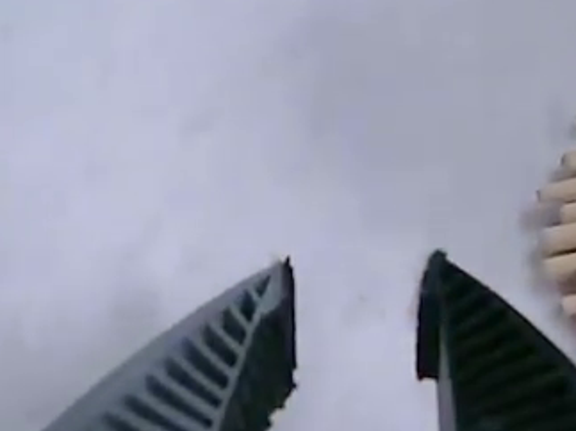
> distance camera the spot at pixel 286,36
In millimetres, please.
That's 217 millimetres.
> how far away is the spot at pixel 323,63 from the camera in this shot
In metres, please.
Close to 0.211 metres.
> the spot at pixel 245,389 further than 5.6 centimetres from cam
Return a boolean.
True
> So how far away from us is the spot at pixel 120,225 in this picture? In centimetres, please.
Around 20.4 centimetres.
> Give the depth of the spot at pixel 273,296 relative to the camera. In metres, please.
Roughly 0.123 metres from the viewpoint.
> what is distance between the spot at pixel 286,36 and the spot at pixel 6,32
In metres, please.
Just about 0.085 metres.
